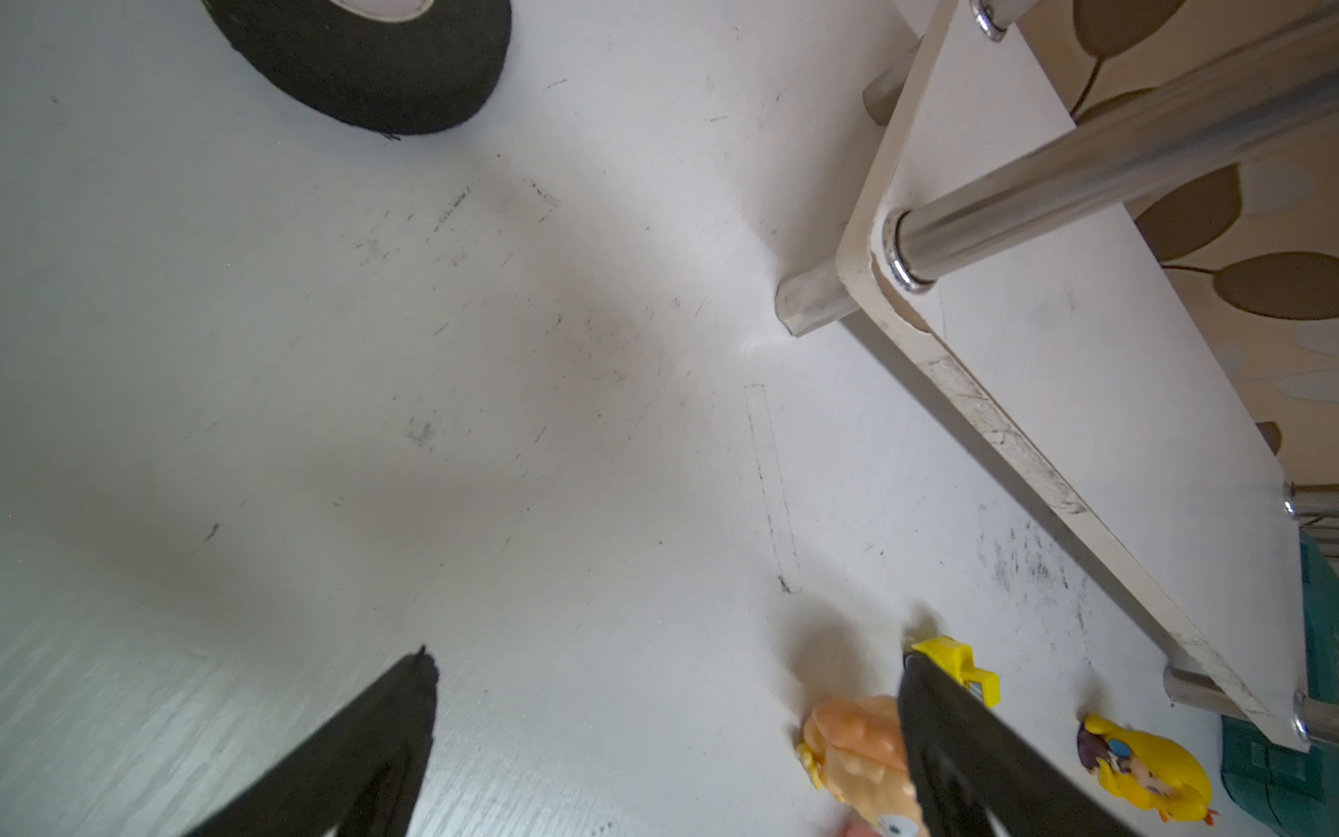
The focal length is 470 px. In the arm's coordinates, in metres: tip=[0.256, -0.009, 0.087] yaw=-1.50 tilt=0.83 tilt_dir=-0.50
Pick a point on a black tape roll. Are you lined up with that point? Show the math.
Black tape roll: pixel (406, 77)
Where the gripper would land if lowered vertically: (553, 614)
Offset right in the image ≈ -0.060 m
Offset up in the image ≈ 0.156 m
Image right, in the arm's axes = (cos(yaw), sin(yaw)) = (cos(-1.50), sin(-1.50)) = (0.071, -0.997)
Image up, in the arm's axes = (-sin(yaw), cos(yaw)) = (0.997, 0.071)
Move = offset right × image right + offset up × image up = -0.060 × (0.071, -0.997) + 0.156 × (0.997, 0.071) = (0.151, 0.071) m
New position = tip + move = (0.256, -0.009) + (0.151, 0.071) = (0.407, 0.062) m
Length of the move = √(0.151² + 0.071²) = 0.167 m
Lined up (within 0.02 m)? 0.167 ≥ 0.02, so no
